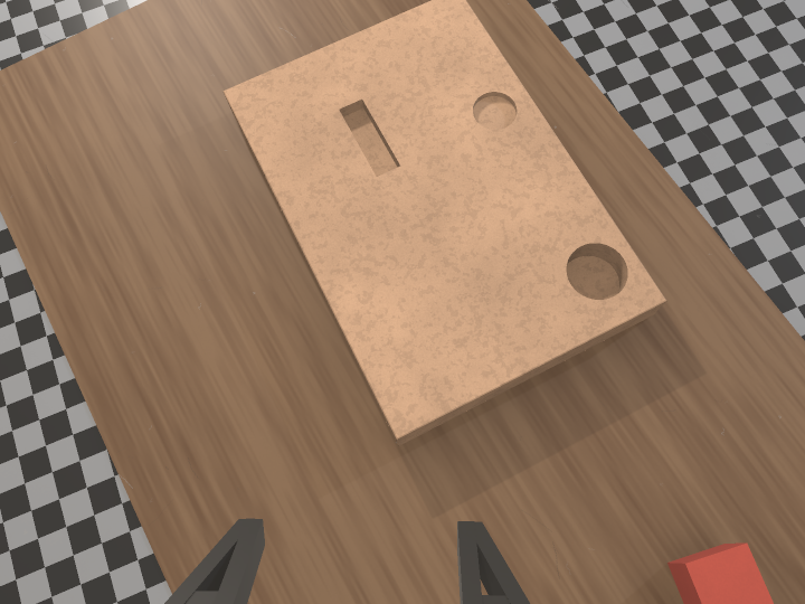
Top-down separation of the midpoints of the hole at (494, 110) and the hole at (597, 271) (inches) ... 4 inches
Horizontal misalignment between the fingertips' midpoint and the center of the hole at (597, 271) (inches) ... 6 inches
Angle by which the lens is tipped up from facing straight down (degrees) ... 19°
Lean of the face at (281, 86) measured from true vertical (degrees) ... 90°
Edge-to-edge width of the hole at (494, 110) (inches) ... 1 inch
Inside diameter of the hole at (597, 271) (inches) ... 1 inch
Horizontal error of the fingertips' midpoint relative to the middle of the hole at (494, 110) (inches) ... 9 inches
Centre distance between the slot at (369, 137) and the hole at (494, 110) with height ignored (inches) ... 3 inches
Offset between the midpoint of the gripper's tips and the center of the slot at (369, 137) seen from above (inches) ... 8 inches
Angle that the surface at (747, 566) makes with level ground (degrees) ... 0°
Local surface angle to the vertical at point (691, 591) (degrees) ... 1°
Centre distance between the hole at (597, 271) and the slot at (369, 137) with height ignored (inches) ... 5 inches
